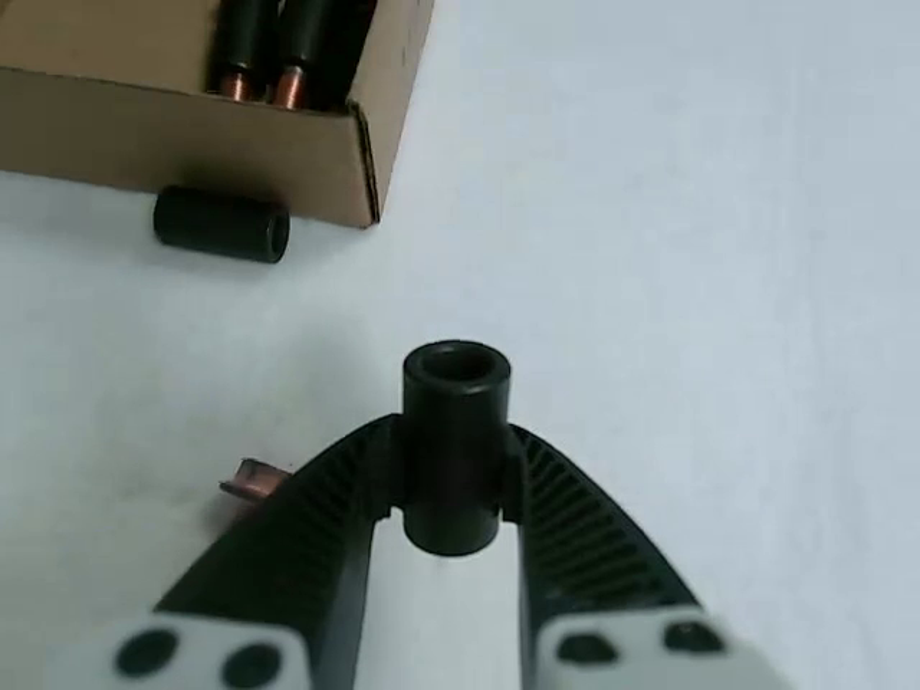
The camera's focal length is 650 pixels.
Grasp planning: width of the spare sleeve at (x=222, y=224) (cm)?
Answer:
1.8 centimetres
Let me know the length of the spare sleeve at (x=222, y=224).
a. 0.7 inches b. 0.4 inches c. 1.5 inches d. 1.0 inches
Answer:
c.
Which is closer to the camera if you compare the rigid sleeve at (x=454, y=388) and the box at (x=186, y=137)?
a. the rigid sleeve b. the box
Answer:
a.
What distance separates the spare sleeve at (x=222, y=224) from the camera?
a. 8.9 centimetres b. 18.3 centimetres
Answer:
b.
